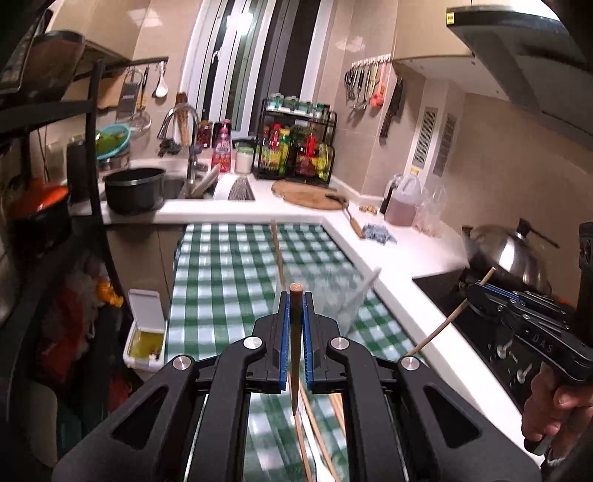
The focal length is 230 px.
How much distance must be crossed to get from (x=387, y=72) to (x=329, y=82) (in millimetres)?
471

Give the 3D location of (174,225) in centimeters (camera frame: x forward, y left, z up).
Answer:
(68.1, 40.9, 5.0)

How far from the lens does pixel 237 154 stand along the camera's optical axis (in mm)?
1109

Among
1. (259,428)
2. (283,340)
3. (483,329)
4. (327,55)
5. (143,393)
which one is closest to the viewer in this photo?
(143,393)

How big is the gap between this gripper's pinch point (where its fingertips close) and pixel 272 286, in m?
0.407

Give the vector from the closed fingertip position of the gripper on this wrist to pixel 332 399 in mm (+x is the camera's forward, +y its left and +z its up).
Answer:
(167, -57, -220)

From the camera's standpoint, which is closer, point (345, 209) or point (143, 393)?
point (143, 393)

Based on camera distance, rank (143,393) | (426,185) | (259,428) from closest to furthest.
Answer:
(143,393)
(259,428)
(426,185)

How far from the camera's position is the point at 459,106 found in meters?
0.706

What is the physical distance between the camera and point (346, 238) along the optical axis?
2.287 ft

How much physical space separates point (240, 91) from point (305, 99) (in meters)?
0.387

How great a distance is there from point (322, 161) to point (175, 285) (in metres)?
0.973

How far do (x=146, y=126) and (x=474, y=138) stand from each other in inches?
62.94

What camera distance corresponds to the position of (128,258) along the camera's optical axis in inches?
26.53

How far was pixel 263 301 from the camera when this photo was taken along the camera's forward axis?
477 millimetres

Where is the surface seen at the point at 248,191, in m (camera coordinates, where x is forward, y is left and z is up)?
(0.915, 0.203, 0.205)

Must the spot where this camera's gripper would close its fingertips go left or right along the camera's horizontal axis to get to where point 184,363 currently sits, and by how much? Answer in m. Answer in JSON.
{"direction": "left", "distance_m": 0.036}

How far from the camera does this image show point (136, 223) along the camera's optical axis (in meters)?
0.621

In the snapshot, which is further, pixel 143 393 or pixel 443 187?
pixel 443 187

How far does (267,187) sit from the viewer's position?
102.4cm

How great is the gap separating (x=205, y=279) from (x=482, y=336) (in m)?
0.680

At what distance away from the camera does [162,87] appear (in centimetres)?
81.6

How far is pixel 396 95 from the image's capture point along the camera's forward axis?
750 mm

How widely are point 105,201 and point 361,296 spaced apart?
2.786 feet

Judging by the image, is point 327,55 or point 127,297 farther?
point 327,55

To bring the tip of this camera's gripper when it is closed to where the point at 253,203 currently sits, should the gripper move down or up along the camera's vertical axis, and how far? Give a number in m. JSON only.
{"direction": "up", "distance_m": 0.174}

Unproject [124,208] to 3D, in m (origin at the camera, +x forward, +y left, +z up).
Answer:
(0.536, 0.518, 0.099)
